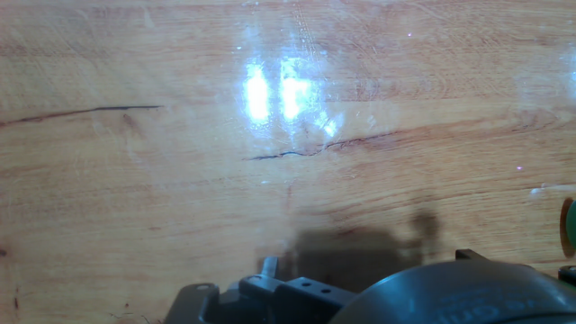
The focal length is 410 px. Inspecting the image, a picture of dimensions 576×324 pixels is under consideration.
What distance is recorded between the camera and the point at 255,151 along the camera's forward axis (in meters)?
0.43

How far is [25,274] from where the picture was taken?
43.0 centimetres

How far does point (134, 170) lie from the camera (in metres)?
0.43

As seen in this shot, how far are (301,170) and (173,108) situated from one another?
14.9 centimetres

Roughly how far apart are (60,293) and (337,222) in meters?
0.30

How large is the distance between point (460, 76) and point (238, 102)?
0.23 meters

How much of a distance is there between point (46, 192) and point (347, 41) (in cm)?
35.2

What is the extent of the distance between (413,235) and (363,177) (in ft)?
0.27

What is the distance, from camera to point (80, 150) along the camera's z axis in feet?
1.40

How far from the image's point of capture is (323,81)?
1.391 ft

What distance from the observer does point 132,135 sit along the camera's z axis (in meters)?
0.43

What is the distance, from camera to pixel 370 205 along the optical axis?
42.9cm

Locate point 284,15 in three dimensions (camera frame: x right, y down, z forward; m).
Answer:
(-0.009, -0.153, 0.422)

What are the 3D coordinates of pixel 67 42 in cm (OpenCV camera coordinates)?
(-23.4, -12.5, 42.2)

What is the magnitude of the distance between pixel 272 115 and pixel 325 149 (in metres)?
0.07

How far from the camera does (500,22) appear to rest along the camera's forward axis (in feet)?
1.39

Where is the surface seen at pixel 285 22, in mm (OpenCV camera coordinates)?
(-8, -147, 422)

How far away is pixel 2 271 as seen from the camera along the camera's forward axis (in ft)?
1.41
